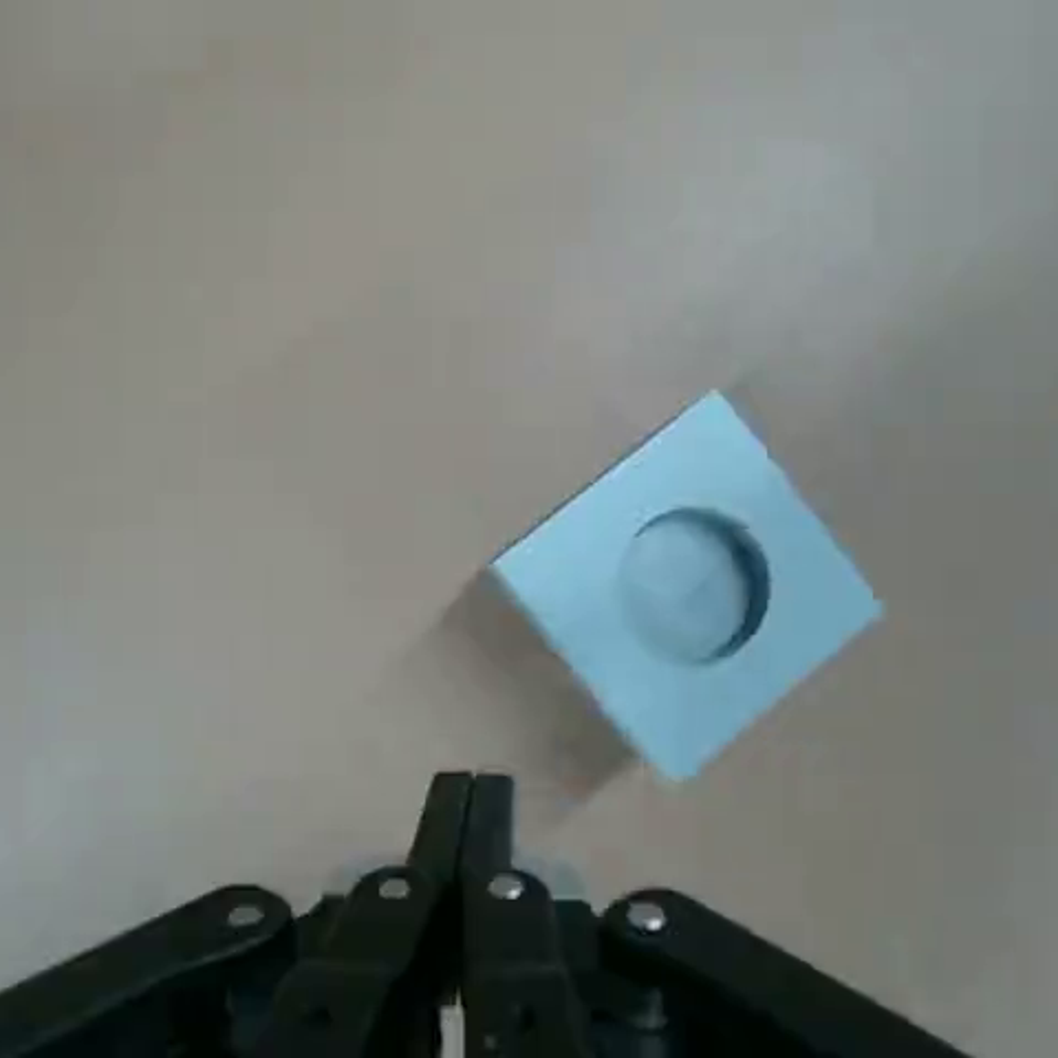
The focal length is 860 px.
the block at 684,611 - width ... 93 mm
